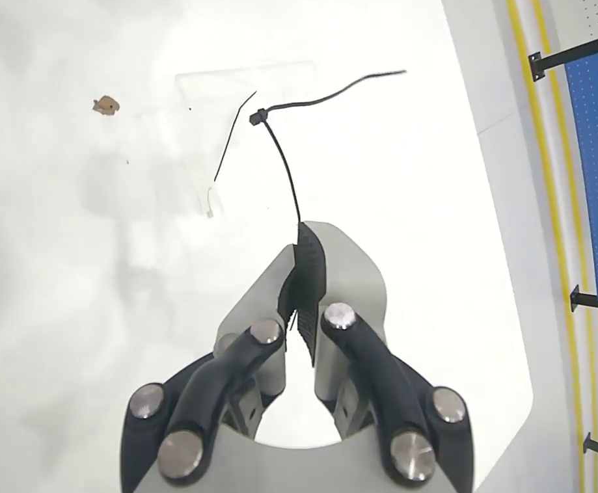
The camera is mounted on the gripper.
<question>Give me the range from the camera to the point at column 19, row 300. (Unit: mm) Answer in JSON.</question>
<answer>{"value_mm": 182}</answer>
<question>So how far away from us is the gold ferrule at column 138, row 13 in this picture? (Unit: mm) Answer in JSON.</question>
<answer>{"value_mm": null}</answer>
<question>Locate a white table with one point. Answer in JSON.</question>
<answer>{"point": [30, 307]}</answer>
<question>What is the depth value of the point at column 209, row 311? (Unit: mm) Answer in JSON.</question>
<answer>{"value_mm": 238}</answer>
